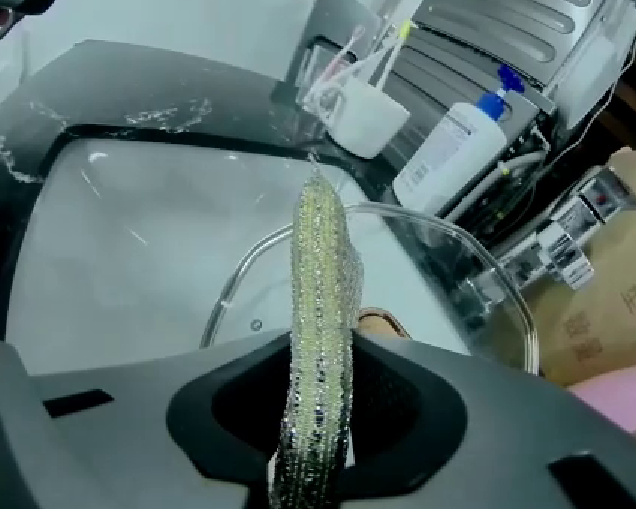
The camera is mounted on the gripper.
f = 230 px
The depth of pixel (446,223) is 21.8 centimetres.
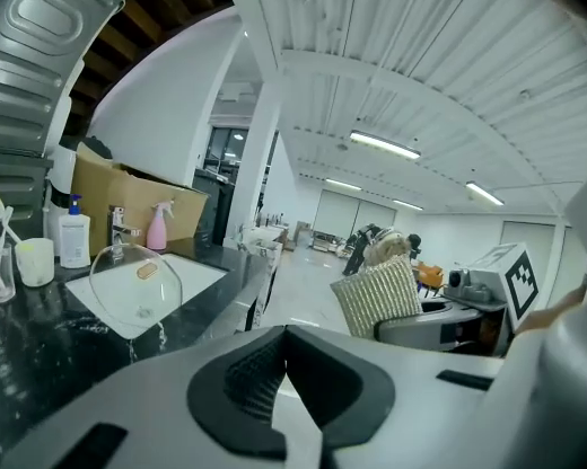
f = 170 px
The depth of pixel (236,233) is 151.7 centimetres.
